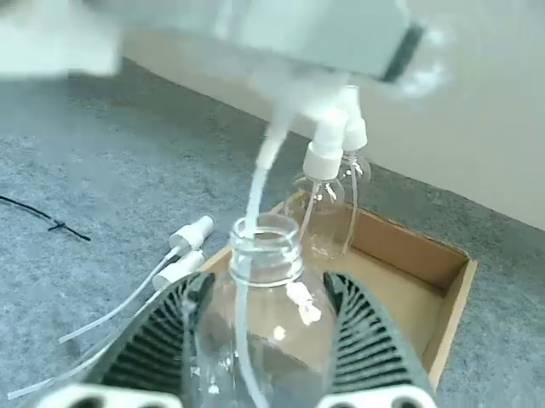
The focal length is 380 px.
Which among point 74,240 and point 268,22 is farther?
point 74,240

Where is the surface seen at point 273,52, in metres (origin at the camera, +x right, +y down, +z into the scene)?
(-0.002, -0.040, 0.102)

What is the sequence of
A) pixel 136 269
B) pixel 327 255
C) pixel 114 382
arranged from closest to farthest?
pixel 114 382, pixel 136 269, pixel 327 255

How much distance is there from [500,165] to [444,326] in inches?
9.33

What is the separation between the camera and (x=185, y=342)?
0.094 metres

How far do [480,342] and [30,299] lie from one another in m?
0.315

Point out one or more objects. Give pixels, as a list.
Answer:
- clear bottle (264, 341)

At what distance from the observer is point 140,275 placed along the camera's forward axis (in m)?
0.287

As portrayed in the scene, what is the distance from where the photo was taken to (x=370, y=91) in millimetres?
446

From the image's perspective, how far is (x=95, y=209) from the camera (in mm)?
342

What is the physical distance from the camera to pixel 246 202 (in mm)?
379

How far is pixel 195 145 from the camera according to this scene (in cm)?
45.9

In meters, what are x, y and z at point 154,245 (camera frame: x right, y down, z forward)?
(-0.105, 0.034, 0.315)

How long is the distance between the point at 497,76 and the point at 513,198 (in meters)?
0.129

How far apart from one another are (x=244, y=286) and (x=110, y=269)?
8.64 inches

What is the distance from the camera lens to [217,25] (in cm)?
9.3

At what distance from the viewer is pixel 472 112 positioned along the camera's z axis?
1.301ft

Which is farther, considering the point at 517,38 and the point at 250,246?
the point at 517,38
